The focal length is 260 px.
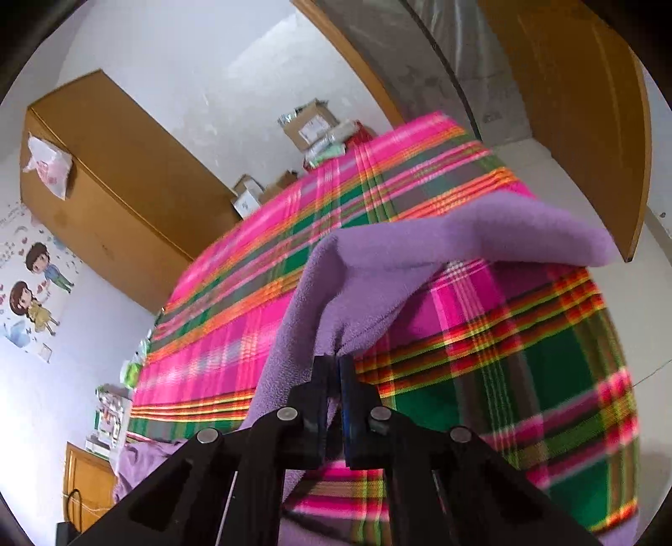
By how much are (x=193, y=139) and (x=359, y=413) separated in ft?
5.080

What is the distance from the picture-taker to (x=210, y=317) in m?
0.370

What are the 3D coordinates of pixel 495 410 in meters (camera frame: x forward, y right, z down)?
(0.103, 0.082, 0.059)

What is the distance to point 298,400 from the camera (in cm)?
9.0

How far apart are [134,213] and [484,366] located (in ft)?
4.023

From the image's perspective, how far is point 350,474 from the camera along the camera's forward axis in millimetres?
128

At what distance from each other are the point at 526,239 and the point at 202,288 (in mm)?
520

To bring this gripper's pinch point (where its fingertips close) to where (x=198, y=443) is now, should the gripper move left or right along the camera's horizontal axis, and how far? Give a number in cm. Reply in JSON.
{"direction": "left", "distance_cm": 4.2}

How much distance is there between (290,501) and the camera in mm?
134

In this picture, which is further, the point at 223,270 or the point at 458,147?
the point at 223,270

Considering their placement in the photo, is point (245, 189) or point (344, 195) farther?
point (245, 189)

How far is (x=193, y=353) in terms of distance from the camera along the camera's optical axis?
34.4cm

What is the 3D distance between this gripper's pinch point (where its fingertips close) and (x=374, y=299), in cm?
5.9

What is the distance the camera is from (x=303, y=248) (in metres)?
0.307

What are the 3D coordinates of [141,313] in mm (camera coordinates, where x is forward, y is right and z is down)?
(1419, -1331, 128)

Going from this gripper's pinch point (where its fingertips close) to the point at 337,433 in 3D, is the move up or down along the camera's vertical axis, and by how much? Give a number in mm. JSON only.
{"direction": "down", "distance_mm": 53}

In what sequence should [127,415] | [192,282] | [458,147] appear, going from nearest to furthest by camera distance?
1. [458,147]
2. [192,282]
3. [127,415]

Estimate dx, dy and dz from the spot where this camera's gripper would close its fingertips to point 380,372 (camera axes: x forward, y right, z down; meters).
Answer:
(0.029, 0.029, 0.013)

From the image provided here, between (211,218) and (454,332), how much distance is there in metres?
1.331

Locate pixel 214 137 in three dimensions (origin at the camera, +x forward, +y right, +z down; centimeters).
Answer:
(107.2, -63.3, -84.1)

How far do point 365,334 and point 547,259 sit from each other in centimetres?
13.0

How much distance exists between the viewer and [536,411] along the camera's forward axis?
88 millimetres

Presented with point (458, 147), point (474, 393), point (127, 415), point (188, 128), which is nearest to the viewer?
point (474, 393)

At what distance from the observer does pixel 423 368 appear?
142 mm

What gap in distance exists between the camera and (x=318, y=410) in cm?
8.5

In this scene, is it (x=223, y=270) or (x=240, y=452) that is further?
(x=223, y=270)

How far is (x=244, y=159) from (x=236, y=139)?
12.9cm
